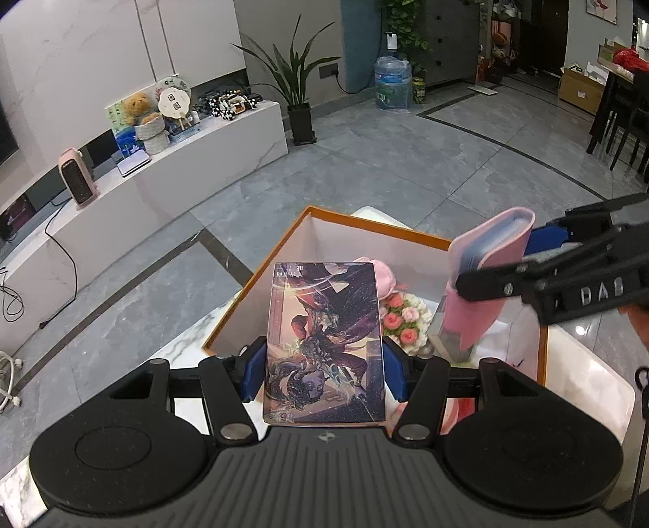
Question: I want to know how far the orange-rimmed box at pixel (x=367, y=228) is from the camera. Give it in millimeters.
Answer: Depth: 343 millimeters.

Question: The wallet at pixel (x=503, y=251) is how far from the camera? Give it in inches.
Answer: Around 6.0 inches.

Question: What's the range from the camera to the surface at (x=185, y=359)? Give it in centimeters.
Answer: Roughly 36.4 centimeters.

